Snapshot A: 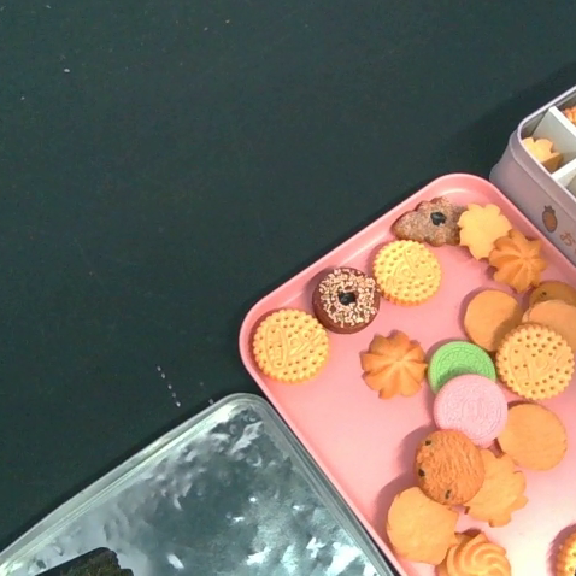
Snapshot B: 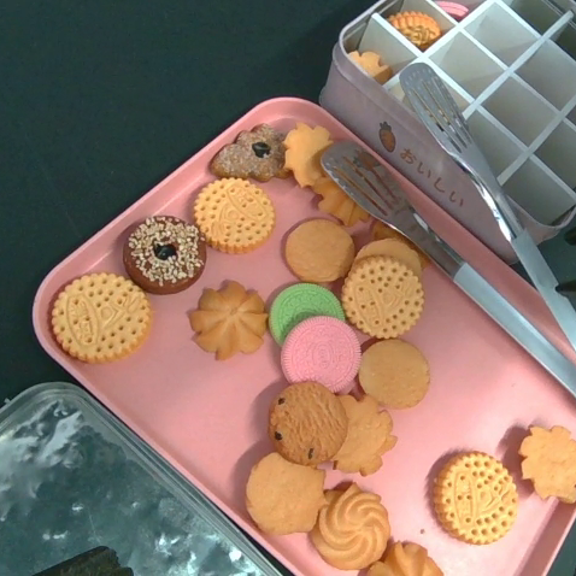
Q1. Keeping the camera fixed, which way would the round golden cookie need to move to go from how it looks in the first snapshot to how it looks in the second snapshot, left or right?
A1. Left

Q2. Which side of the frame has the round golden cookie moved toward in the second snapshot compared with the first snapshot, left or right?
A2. Left

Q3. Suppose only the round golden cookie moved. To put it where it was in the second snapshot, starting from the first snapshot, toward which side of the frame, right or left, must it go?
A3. Left

